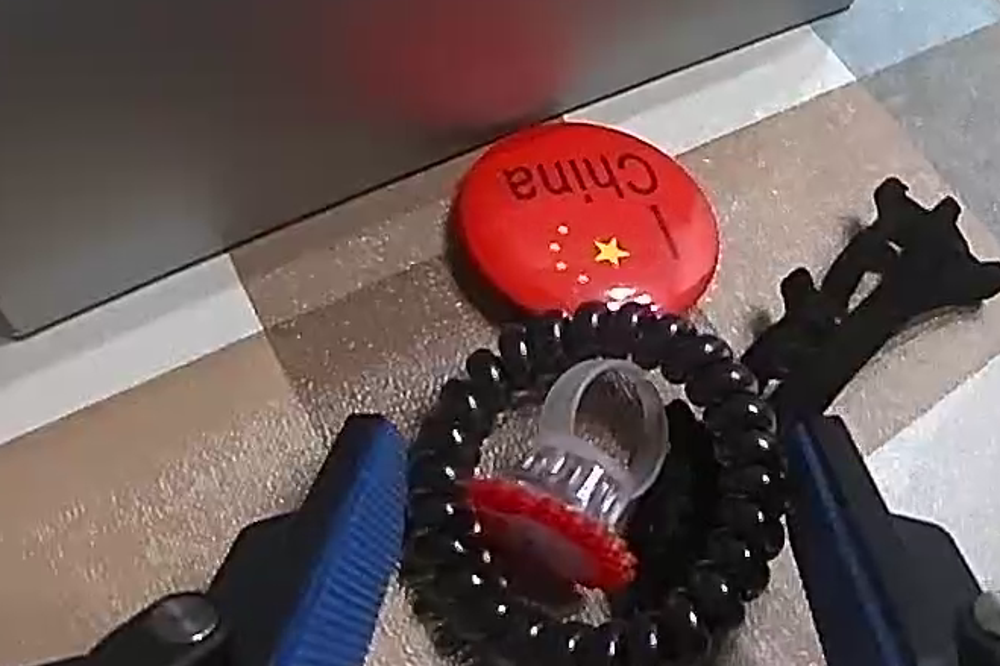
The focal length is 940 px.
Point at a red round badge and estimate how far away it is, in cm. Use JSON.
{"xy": [563, 217], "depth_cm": 14.6}
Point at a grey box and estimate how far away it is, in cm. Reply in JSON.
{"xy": [117, 87], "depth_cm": 9.9}
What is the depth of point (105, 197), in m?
0.112
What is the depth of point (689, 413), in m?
0.127
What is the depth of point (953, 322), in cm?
16.0
